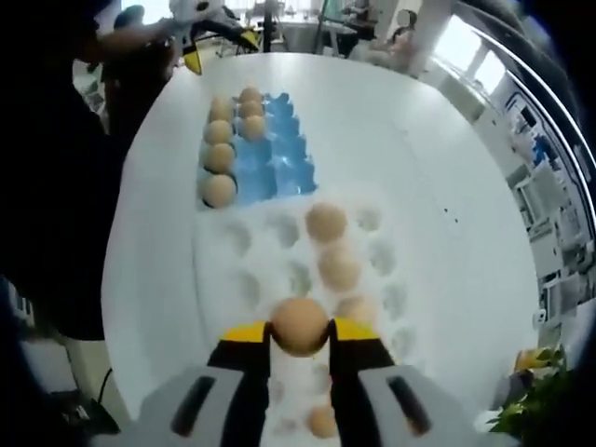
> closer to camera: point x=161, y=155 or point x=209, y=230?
point x=209, y=230
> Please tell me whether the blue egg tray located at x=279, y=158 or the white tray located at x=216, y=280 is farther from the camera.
the blue egg tray
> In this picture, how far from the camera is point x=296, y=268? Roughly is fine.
~19 centimeters
